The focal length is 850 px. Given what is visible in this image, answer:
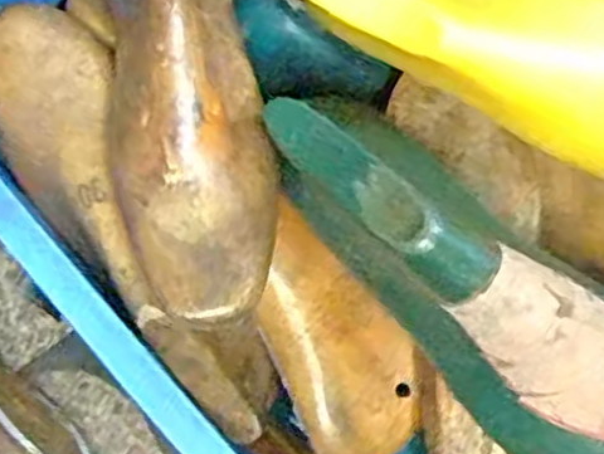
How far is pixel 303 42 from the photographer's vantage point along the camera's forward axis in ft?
1.468

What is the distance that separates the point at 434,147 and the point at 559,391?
13.4cm

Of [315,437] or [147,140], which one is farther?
[315,437]

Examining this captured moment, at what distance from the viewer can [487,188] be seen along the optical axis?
0.422m

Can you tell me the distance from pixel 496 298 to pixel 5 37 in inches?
10.48

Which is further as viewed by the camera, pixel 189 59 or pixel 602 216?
pixel 602 216

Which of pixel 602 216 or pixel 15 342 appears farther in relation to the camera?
pixel 15 342

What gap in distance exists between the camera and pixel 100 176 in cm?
41.3

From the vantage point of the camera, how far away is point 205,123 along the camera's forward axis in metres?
0.377

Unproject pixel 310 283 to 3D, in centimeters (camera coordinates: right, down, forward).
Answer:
(0.4, 2.9, 43.6)

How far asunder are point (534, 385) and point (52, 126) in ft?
0.846

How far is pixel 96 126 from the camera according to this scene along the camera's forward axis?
41.6 centimetres

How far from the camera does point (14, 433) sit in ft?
1.771

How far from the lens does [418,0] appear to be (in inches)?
14.27

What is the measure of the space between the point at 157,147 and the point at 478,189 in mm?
159

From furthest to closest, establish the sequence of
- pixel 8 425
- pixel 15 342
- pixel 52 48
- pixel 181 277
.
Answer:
pixel 15 342
pixel 8 425
pixel 52 48
pixel 181 277

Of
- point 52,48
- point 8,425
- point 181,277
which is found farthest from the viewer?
point 8,425

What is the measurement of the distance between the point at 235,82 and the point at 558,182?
0.168 metres

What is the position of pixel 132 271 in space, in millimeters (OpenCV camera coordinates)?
(-82, 21, 405)

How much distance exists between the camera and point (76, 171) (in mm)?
414

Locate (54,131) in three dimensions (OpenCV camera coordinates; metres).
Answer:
(-0.123, -0.047, 0.416)

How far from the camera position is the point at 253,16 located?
1.464 feet

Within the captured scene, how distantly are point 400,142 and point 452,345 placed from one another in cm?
10.5
